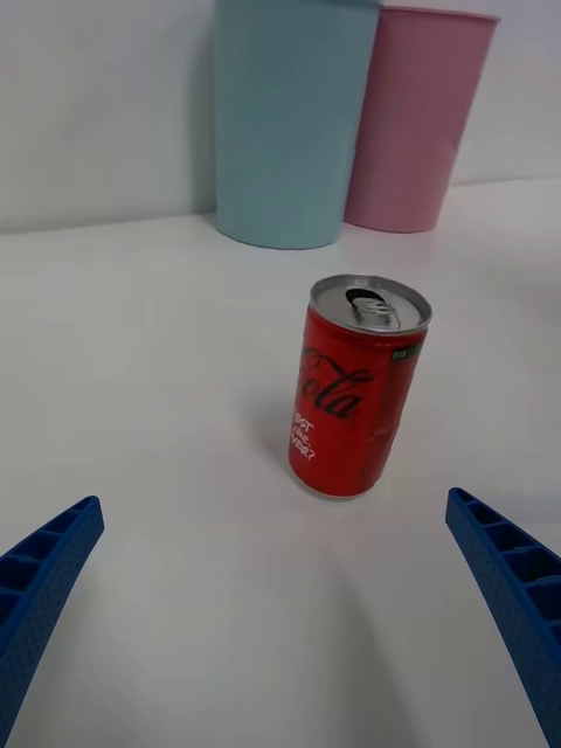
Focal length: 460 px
**Question:** the light blue bin near x=290, y=116 or the small red aluminum can near x=355, y=403 nearer to camera
Answer in a sentence.
**Answer:** It's the small red aluminum can.

**Question:** How wide must the gripper open to fit around the small red aluminum can near x=355, y=403 (centimeters)? Tell me briefly.
**Answer:** Just about 4.9 centimeters.

**Question:** What depth does the camera see the pink bin near x=417, y=116 at (centimeters)? Tell me briefly.
**Answer:** 50.1 centimeters.

**Question:** The small red aluminum can near x=355, y=403, length end to end (centimeters)? Tell me briefly.
**Answer:** Around 11.1 centimeters long.

